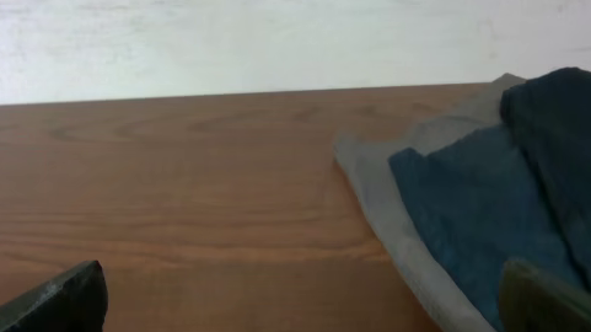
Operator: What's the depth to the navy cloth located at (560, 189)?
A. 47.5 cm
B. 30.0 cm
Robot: B
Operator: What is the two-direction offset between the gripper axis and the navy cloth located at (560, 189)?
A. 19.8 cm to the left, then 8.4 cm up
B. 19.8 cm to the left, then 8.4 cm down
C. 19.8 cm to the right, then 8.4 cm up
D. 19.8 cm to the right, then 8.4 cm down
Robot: D
